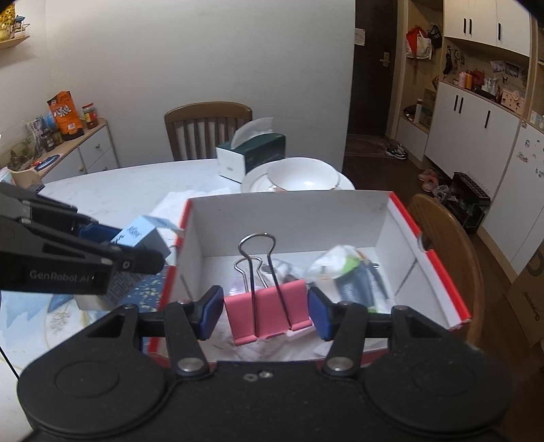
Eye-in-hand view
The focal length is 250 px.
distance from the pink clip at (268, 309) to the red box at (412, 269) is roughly 9 inches
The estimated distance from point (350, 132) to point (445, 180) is 52 inches.
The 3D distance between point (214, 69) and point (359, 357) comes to 50 inches.
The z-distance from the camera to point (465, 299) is 11 inches.
